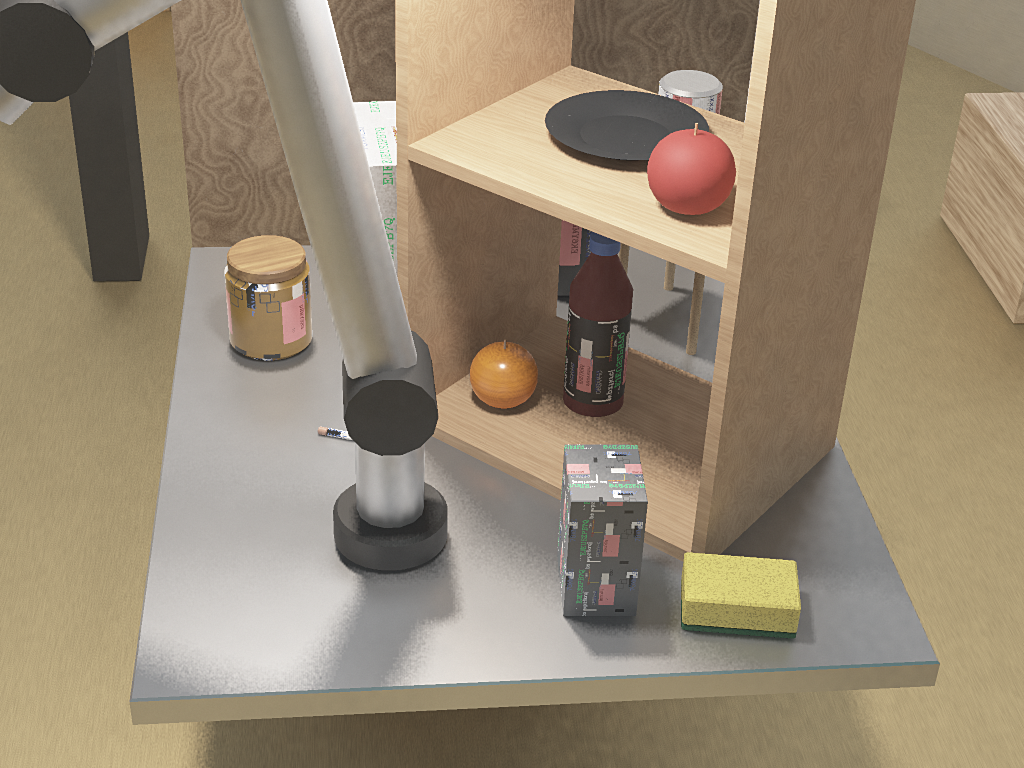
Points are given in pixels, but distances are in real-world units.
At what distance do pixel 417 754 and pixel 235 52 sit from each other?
2.972ft

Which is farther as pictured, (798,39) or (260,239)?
(260,239)

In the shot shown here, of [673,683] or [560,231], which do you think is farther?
[560,231]

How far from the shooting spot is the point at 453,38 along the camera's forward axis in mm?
1434

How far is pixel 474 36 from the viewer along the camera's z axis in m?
1.458

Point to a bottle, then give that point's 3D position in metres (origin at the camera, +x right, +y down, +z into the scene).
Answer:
[598, 332], at (0.084, -0.050, 1.554)

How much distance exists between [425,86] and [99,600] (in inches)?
44.72

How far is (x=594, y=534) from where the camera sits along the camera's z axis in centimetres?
133.2

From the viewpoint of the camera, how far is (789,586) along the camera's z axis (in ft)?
4.498

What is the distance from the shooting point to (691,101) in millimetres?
1643

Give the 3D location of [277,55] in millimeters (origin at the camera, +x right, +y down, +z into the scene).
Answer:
(-171, -240, 1164)

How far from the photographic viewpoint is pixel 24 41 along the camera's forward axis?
3.853 feet

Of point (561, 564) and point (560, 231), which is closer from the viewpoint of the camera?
point (561, 564)

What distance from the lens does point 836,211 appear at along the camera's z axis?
4.518 ft

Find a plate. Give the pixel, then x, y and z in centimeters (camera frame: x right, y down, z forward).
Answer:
[619,122], at (10.0, -24.4, 148.6)

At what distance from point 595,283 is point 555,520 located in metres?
0.232

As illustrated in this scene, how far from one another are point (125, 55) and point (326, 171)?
1.787 m

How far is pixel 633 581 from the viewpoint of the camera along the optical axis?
1.363 m

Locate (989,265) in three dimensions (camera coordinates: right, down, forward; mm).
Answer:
(922, -229, 3076)
